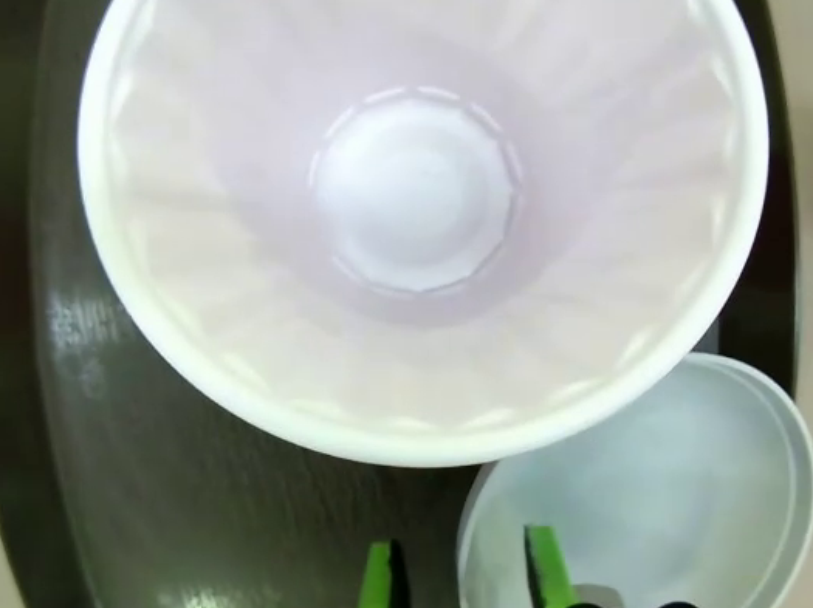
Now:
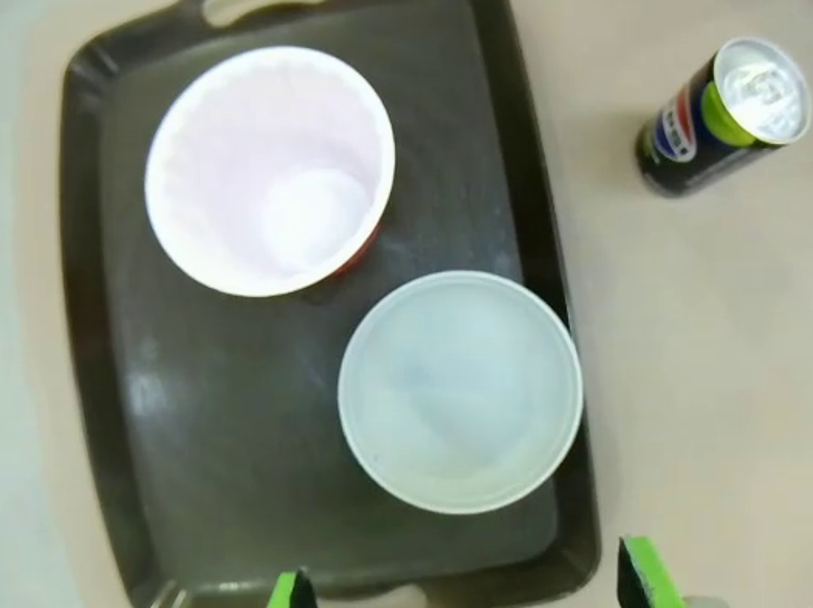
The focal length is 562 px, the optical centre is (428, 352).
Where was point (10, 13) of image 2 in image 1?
out of view
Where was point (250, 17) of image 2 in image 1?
out of view
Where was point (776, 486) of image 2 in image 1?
out of view
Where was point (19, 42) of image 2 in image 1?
out of view
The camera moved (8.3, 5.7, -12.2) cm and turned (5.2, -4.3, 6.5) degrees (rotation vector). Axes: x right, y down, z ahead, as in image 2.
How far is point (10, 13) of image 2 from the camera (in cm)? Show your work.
Same point in image 1: out of view, so can't triangulate
Estimated depth ≈ 26.2 cm
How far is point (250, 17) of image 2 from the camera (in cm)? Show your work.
Same point in image 1: out of view, so can't triangulate
Estimated depth ≈ 28.5 cm
